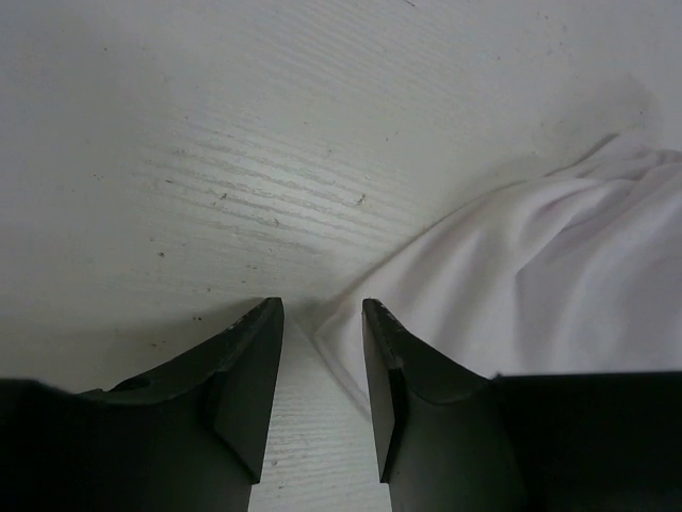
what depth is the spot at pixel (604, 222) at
Estimated at 0.203 m.

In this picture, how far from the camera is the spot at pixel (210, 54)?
It's roughly 0.138 m from the lens.

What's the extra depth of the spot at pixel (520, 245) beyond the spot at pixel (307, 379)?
It's 0.036 m farther away.

